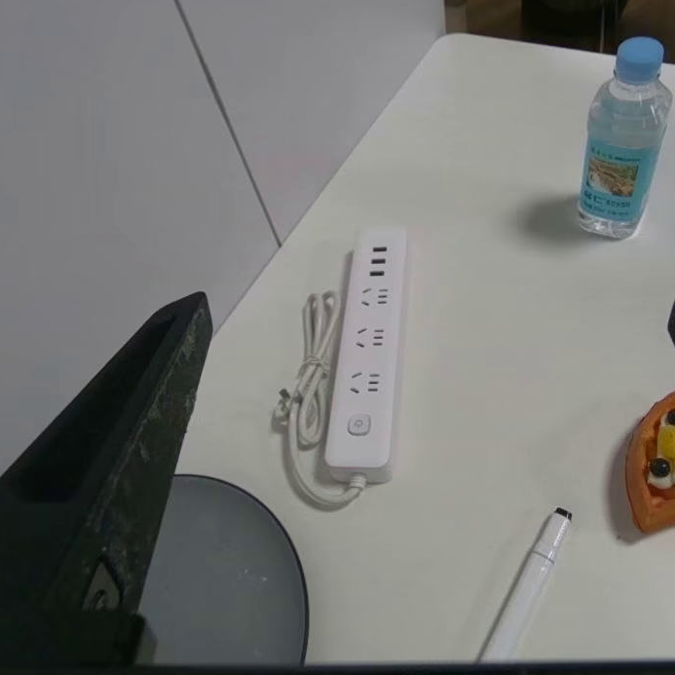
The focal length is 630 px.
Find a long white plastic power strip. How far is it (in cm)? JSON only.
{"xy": [364, 391], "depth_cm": 48.4}
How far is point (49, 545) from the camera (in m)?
0.068
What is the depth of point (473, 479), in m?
0.470
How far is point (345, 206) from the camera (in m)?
0.646
